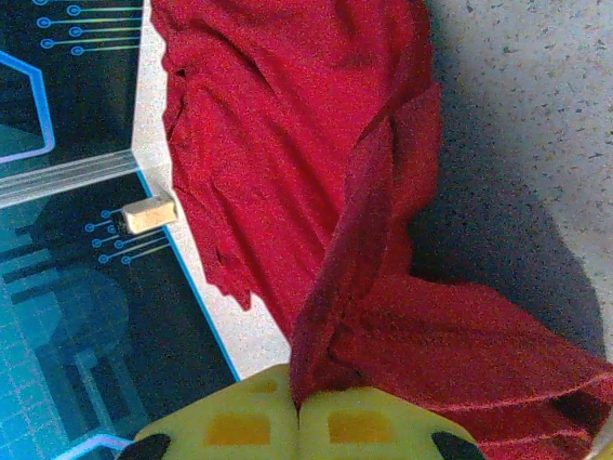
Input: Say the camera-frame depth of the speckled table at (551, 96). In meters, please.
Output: about 0.208 meters
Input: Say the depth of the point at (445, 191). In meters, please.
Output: about 0.276 meters
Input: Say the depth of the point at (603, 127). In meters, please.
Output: about 0.195 meters
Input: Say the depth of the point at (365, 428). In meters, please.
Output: about 0.072 meters
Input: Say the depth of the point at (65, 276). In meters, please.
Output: about 0.791 meters
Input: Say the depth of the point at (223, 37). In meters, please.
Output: about 0.402 meters
